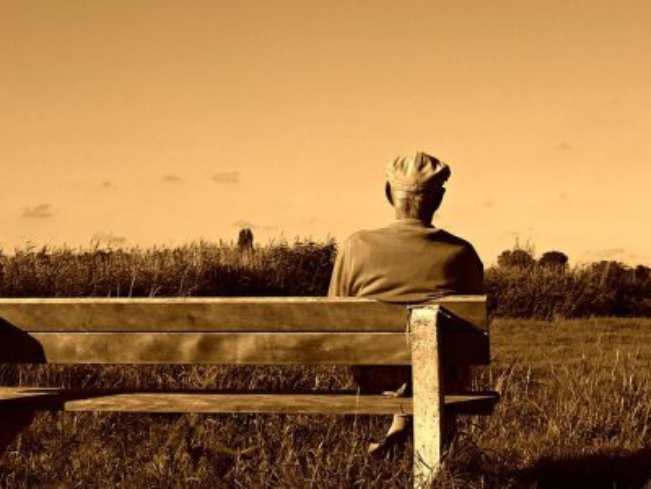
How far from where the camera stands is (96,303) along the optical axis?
4.91 m

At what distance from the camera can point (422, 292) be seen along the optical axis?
17.3 feet

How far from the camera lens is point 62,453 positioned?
6246 millimetres

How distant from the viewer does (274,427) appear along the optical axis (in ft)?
21.8

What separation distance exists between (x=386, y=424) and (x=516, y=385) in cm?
203

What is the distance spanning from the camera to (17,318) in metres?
5.11

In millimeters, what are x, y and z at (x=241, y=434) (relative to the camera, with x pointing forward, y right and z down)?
(6607, -455, 1030)

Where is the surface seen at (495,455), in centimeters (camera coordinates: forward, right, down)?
(631, 88, 109)

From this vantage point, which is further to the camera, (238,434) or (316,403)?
(238,434)

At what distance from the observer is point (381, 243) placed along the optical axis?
5335 mm

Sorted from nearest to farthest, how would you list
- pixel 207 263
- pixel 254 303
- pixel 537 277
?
pixel 254 303 → pixel 207 263 → pixel 537 277

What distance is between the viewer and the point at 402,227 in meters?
5.39

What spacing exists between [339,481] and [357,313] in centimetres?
65

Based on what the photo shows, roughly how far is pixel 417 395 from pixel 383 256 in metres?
0.82

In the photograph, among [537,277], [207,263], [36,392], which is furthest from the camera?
[537,277]

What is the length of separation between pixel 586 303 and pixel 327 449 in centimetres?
2816

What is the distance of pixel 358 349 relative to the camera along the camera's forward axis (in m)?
4.77

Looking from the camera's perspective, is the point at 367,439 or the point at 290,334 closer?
the point at 290,334

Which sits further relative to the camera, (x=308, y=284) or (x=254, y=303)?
(x=308, y=284)

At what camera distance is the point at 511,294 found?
105ft

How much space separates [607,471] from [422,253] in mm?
1736

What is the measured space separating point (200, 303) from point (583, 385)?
148 inches

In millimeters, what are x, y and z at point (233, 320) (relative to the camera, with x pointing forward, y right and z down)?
(4802, -363, 299)
